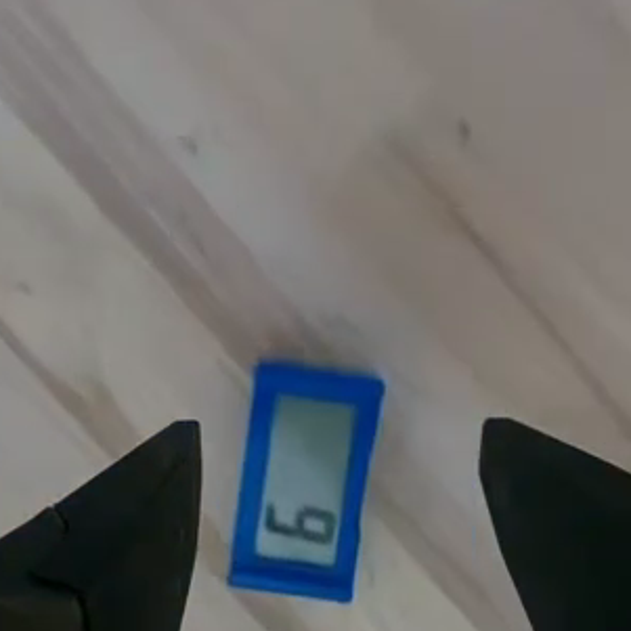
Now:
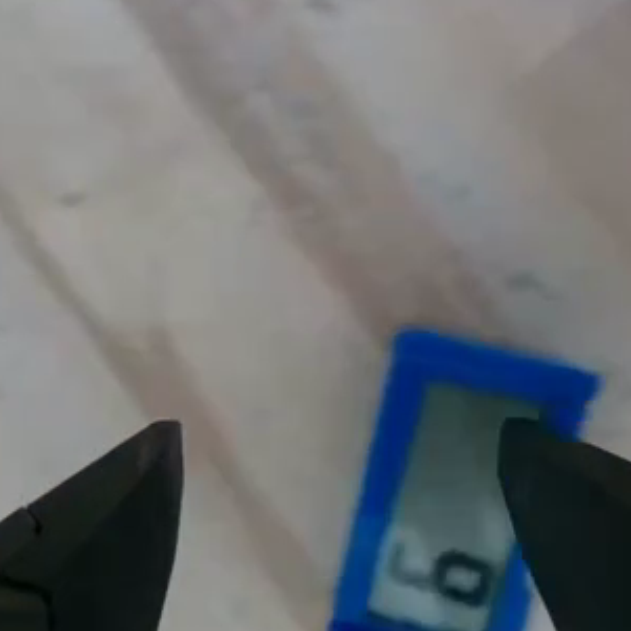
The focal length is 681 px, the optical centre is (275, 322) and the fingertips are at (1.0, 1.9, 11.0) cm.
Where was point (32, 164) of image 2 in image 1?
out of view
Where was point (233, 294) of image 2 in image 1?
[145, 345]
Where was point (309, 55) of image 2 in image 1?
[183, 180]
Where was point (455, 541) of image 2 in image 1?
[307, 500]
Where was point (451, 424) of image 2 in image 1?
[295, 421]
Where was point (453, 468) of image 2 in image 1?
[300, 450]
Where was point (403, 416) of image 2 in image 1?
[265, 419]
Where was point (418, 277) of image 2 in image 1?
[269, 325]
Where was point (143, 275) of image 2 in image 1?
[80, 337]
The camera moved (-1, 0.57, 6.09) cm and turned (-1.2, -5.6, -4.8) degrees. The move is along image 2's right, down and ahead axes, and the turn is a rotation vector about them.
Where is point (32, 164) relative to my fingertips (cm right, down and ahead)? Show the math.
Same point in image 1: out of view, so can't triangulate
Estimated depth ≈ 13.8 cm
Right of the camera = (x − centre x) × depth / focal length = (32 − 275) × 13.8 / 681 = -4.9 cm
Down from the camera = (y − centre y) × depth / focal length = (164 − 322) × 13.8 / 681 = -3.2 cm
Offset = (right, down, depth) − fingertips = (-4.9, -3.2, 13.8) − (1.0, 1.9, 11.0) = (-5.9, -5.1, 2.8) cm
Would the fingertips close on that exact spot? no
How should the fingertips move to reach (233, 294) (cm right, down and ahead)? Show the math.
Same point in image 1: (145, 345)
Lens distortion: small
With the camera's turn undone = (145, 345) rotated by (1.2, 5.6, 4.8) degrees = (212, 322)
Parallax in y = 322 − 294 = 28 px
Pixels from centre = 322 − 322 = 0 px
Depth = (focal length × move down − pixels from centre × move ahead) / parallax = (681 × 0.57 − 0 × 6.09) / 28 = (388.17 − 0) / 28 = 388.17 / 28 = 13.9 cm
Right of the camera = (x − centre x) × depth / focal length = (233 − 275) × 13.9 / 681 = -0.9 cm
Down from the camera = (y − centre y) × depth / focal length = (294 − 322) × 13.9 / 681 = -0.6 cm
Offset = (right, down, depth) − fingertips = (-0.9, -0.6, 13.9) − (1.0, 1.9, 11.0) = (-1.9, -2.5, 2.9) cm
Would the fingertips close on that exact spot? no
